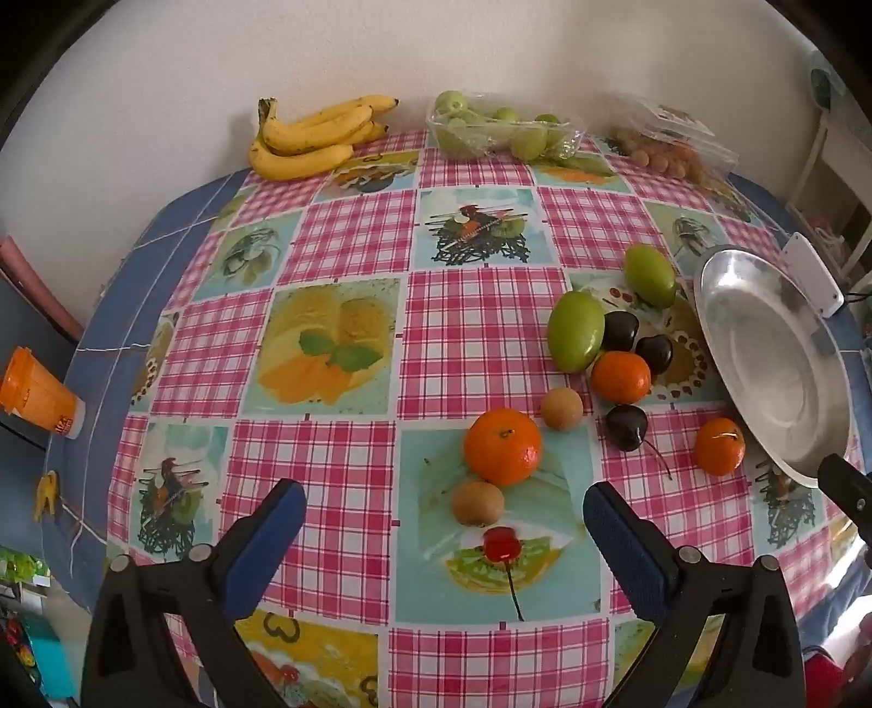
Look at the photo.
Measured side to side, is the tangerine at x=504, y=441 larger than 0.017 metres?

yes

Depth to the tangerine at x=504, y=441, please. Give it in meters.

The tangerine at x=504, y=441 has a depth from the camera of 0.159 metres.

